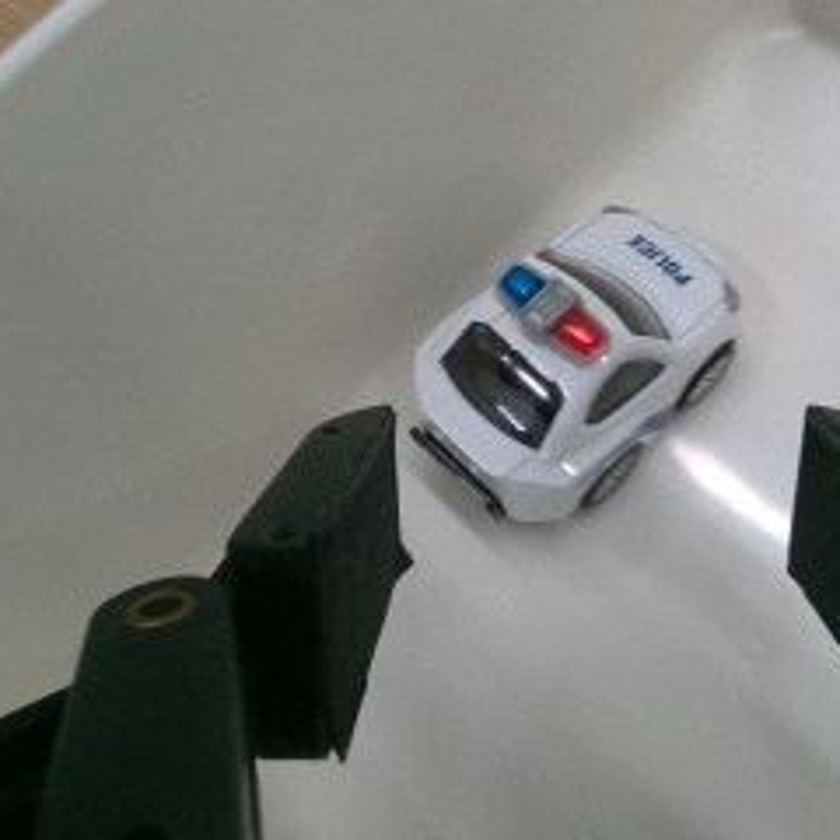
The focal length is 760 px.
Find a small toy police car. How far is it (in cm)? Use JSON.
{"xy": [572, 358], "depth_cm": 12.4}
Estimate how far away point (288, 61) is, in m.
0.103
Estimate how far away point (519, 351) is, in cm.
12.6
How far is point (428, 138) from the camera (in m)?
0.130
